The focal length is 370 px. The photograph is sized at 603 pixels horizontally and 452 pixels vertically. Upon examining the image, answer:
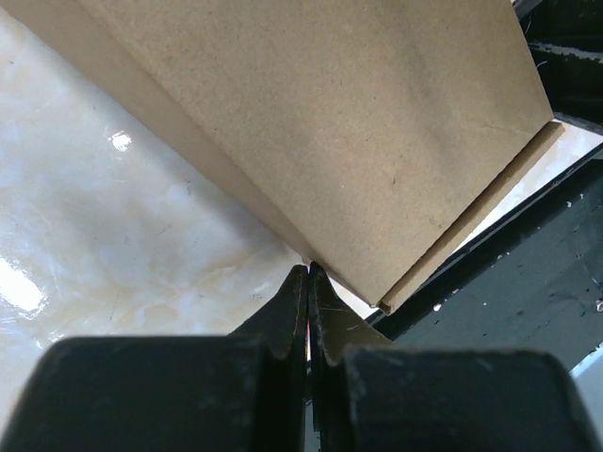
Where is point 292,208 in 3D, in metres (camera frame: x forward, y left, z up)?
(0.101, 0.004, 0.005)

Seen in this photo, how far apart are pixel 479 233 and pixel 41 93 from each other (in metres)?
0.199

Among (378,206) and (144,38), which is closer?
(144,38)

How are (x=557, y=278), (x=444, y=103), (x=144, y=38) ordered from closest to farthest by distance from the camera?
(x=144, y=38) → (x=444, y=103) → (x=557, y=278)

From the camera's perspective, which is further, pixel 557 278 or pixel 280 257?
pixel 557 278

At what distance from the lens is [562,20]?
0.109m

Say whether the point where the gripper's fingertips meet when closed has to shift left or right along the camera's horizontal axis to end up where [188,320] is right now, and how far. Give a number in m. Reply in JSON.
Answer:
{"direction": "left", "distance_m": 0.049}

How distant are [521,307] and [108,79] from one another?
23.5 cm

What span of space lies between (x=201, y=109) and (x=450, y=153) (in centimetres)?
7.5

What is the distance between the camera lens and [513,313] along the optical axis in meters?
0.216

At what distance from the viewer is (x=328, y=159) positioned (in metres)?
0.100

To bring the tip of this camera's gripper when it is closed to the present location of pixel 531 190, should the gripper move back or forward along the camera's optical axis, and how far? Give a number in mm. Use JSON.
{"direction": "forward", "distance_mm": 53}

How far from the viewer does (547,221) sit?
211 mm

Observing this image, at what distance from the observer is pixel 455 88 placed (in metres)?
0.108

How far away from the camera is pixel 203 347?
0.034 metres

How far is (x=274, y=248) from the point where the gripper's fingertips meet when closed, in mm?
19

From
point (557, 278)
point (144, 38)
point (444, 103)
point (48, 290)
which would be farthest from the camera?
point (557, 278)

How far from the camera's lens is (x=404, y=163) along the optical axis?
4.27 inches

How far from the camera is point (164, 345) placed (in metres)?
0.034

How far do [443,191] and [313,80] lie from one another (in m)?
0.054

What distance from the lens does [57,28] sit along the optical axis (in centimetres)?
9.1

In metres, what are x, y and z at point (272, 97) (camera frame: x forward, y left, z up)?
(0.091, 0.008, 0.032)

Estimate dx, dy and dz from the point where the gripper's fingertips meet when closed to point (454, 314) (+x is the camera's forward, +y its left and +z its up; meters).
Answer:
(0.052, -0.080, -0.029)

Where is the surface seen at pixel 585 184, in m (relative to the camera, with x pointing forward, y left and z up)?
(0.215, -0.165, 0.025)

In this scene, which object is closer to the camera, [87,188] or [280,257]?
[87,188]

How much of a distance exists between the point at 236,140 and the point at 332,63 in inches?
1.24

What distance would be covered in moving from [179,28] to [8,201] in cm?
8.6
